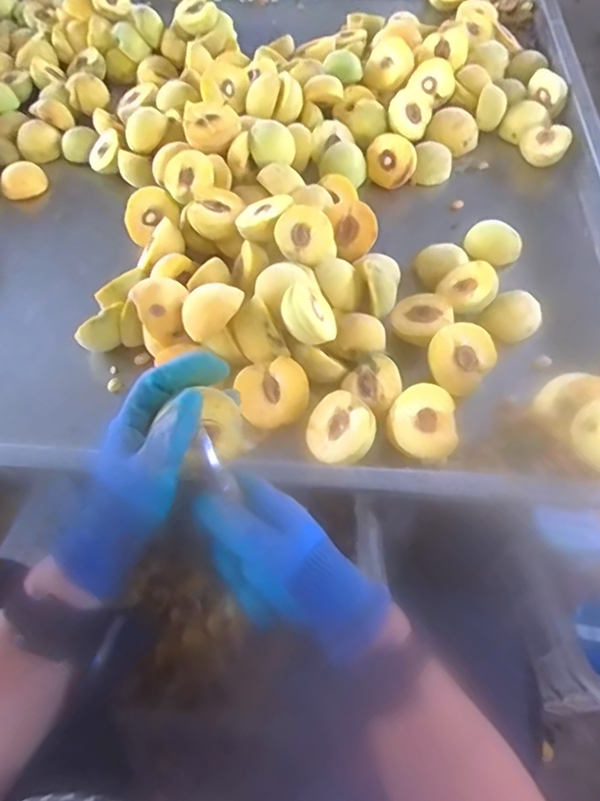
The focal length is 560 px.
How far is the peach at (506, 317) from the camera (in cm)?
63.9
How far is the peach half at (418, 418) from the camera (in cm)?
54.6
